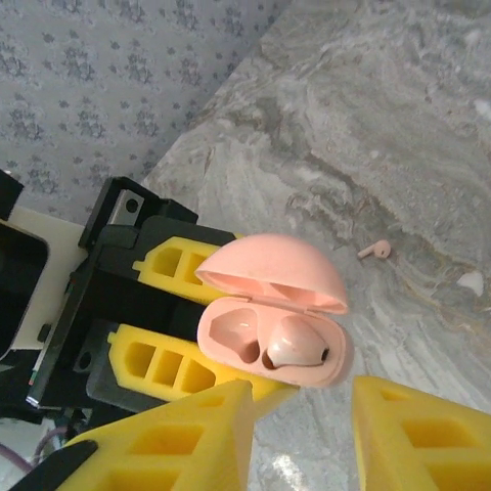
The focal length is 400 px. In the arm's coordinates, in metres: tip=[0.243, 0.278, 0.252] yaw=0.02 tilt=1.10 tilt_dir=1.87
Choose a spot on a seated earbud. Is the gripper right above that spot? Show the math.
Seated earbud: pixel (295, 346)
Spot straight below the gripper: (472, 467)
Offset right in the image: about -0.005 m
Offset up in the image: about 0.014 m
Image right, in the arm's axes = (cos(yaw), sin(yaw)) = (cos(0.02), sin(0.02)) = (1.000, 0.020)
Image up, in the arm's axes = (-sin(yaw), cos(yaw)) = (-0.020, 1.000)
Move = offset right * image right + offset up * image up = -0.005 * (1.000, 0.020) + 0.014 * (-0.020, 1.000) = (-0.005, 0.014) m
New position = tip + move = (0.243, 0.278) + (-0.005, 0.014) = (0.238, 0.292) m
Length of the move = sqrt((-0.005)^2 + 0.014^2) = 0.015 m
Lined up (within 0.02 m)? 0.015 < 0.02, so yes
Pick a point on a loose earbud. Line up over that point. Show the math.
Loose earbud: pixel (375, 249)
Spot straight below the gripper: (472, 467)
Offset right in the image: about -0.039 m
Offset up in the image: about 0.179 m
Image right, in the arm's axes = (cos(yaw), sin(yaw)) = (cos(0.02), sin(0.02)) = (1.000, 0.020)
Image up, in the arm's axes = (-sin(yaw), cos(yaw)) = (-0.020, 1.000)
Move = offset right * image right + offset up * image up = -0.039 * (1.000, 0.020) + 0.179 * (-0.020, 1.000) = (-0.043, 0.178) m
New position = tip + move = (0.243, 0.278) + (-0.043, 0.178) = (0.200, 0.456) m
Length of the move = sqrt((-0.043)^2 + 0.178^2) = 0.183 m
Lined up before the move (within 0.02 m)? 0.183 >= 0.02, so no
